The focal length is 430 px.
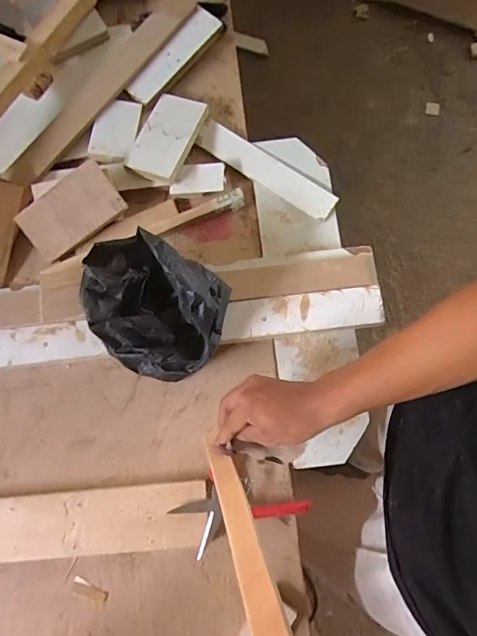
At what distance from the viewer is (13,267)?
0.66 m

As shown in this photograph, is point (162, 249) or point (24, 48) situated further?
point (24, 48)

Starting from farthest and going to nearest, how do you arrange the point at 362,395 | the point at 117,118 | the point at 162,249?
the point at 117,118 → the point at 162,249 → the point at 362,395

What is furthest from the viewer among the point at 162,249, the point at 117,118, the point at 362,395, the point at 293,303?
the point at 117,118

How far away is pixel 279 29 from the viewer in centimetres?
152.4

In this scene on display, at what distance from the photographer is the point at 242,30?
1525mm

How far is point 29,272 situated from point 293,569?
564mm

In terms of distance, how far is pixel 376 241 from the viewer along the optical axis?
1.40m

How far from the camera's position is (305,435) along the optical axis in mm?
472

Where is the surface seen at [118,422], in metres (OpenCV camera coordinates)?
(-0.170, 0.149, 0.616)

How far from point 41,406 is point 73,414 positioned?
0.161 feet

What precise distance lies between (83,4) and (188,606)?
912mm

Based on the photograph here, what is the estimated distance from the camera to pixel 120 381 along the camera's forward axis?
0.63 m

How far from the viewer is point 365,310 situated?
23.58 inches

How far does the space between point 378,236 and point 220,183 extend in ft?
2.89

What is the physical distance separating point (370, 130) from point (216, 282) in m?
1.13

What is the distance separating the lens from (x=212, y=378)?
0.63 meters

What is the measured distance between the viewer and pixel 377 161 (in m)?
1.45

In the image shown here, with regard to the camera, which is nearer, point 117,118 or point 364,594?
point 364,594

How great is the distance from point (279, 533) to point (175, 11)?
830mm

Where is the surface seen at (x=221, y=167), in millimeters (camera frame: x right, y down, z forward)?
(-26, -227, 657)

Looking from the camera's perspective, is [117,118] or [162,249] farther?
[117,118]

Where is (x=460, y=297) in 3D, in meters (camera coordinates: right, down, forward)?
(0.210, -0.020, 0.412)
